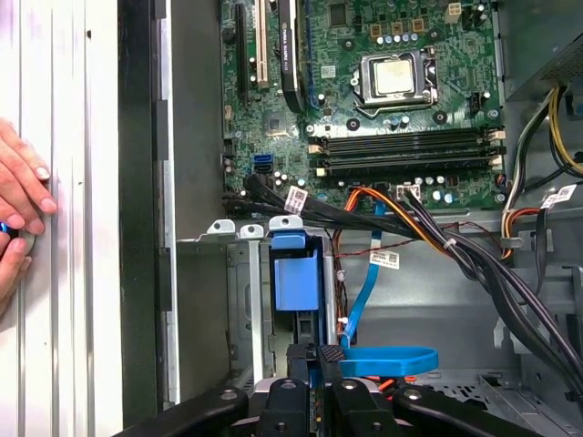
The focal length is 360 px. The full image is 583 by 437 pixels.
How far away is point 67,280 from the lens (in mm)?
378

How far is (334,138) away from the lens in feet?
1.052

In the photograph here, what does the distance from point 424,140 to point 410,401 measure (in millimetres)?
254

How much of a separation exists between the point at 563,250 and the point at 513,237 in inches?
2.06

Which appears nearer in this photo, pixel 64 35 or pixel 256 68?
pixel 256 68

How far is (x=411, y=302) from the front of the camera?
1.073ft

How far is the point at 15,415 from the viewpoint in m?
0.378

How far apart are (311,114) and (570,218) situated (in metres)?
0.213

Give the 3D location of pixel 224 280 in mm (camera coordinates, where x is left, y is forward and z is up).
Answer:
(61, 336, -53)

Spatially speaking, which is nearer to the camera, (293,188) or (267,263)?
(267,263)

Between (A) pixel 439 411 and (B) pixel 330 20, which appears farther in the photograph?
(B) pixel 330 20

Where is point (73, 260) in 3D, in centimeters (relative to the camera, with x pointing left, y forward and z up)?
(22.9, 37.9, -3.9)

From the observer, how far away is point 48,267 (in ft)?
1.254

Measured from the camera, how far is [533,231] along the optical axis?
0.260m

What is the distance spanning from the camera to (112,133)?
38.2 cm

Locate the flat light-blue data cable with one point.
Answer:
(387, 360)

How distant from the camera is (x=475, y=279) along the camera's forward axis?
25.4 centimetres

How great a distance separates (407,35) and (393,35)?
14 mm
